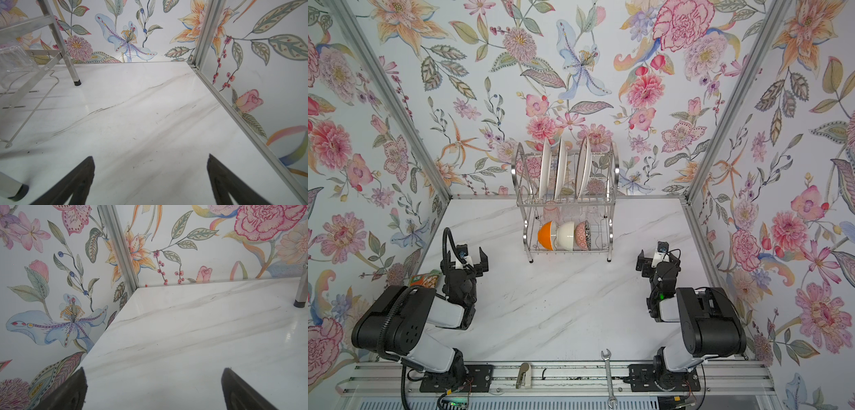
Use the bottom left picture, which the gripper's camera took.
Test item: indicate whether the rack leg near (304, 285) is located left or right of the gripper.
Right.
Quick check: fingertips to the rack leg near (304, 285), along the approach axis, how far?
17.9 cm.
